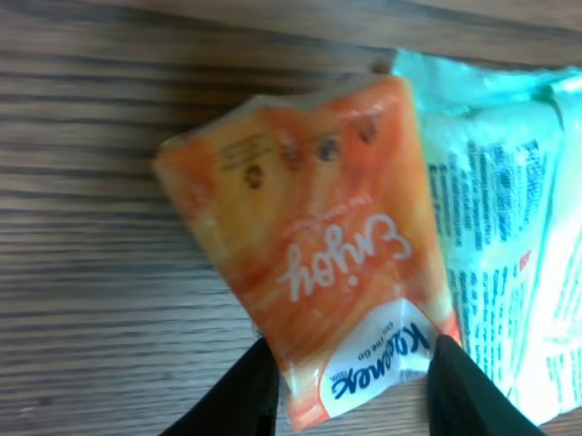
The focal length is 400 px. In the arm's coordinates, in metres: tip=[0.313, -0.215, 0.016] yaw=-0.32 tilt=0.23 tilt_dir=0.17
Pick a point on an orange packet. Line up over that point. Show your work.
Orange packet: at (295, 181)
Spot straight below the gripper: (345, 358)
Error right in the image ≈ -0.010 m
Error up in the image ≈ 0.045 m
Image right, in the arm's axes = (cos(yaw), sin(yaw)) = (cos(-0.32), sin(-0.32)) = (0.949, -0.315)
Image up, in the arm's axes = (-sin(yaw), cos(yaw)) = (0.315, 0.949)
Move = error right × image right + error up × image up = -0.010 × (0.949, -0.315) + 0.045 × (0.315, 0.949) = (0.005, 0.046) m
New position = tip + move = (0.313, -0.215) + (0.005, 0.046) = (0.318, -0.169) m
Distance to move = √(0.005² + 0.046²) = 0.046 m
Lined up to begin with (within 0.02 m)? 0.046 ≥ 0.02, so no
